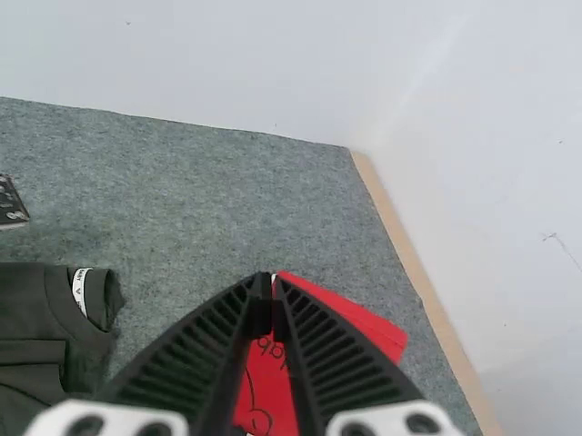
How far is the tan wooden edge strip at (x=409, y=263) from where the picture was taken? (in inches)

23.5

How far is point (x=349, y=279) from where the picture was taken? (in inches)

20.7

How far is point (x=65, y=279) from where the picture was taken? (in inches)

15.1

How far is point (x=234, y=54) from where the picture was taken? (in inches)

20.1

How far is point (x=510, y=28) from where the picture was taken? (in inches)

19.0

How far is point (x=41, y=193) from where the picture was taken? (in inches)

17.2

